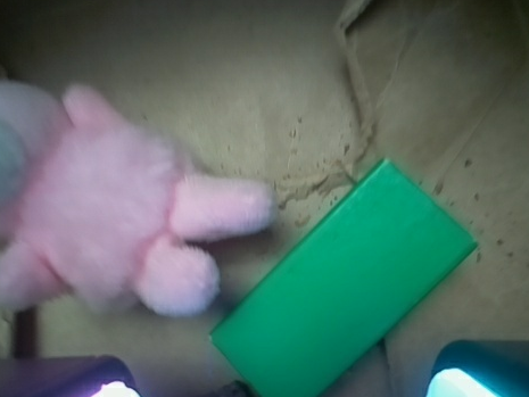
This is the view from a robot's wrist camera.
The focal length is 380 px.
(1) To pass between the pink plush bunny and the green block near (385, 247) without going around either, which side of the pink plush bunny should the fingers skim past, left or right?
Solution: right
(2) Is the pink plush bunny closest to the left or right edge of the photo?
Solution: left
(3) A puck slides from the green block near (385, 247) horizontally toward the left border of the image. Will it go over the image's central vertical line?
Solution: yes
